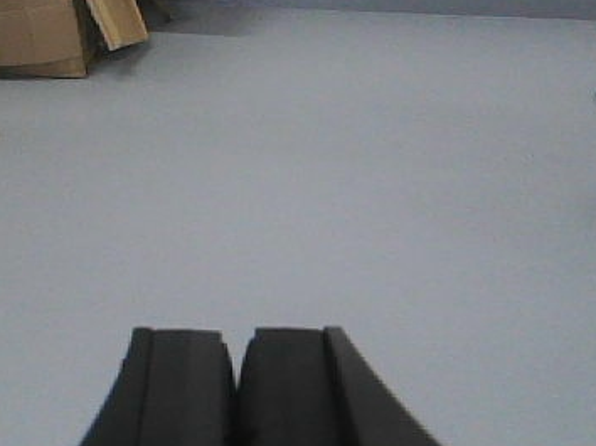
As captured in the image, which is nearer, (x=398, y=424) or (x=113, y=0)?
(x=398, y=424)

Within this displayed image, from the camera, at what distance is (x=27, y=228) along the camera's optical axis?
160.6cm

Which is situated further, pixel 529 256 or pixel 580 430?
pixel 529 256

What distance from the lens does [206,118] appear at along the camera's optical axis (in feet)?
6.539

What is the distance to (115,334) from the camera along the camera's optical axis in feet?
4.545

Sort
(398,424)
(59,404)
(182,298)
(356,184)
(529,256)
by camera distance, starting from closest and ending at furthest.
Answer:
(398,424)
(59,404)
(182,298)
(529,256)
(356,184)

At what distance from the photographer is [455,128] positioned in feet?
6.634

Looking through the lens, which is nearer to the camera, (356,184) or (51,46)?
(356,184)

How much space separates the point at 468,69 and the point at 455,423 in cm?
124.8

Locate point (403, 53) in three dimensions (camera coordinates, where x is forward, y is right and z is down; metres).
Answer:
(2.358, 0.296, -0.481)

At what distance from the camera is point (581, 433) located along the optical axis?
1299 mm

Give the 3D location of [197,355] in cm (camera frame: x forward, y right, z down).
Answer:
(12.9, -1.5, 2.0)

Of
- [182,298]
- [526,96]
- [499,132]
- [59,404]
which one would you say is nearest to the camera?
[59,404]

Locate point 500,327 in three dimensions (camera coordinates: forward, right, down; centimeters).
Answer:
(147.1, 34.3, 17.6)

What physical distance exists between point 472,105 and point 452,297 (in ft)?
2.464

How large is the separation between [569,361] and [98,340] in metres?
0.771

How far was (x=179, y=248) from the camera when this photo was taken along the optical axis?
1.584 meters

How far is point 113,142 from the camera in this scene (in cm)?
188.4

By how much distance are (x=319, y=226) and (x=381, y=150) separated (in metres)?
0.334

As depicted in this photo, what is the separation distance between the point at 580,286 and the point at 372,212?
40.8 cm

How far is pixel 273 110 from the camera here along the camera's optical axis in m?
2.050

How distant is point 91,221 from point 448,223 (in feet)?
2.344

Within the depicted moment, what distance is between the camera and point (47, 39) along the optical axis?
2.032 metres
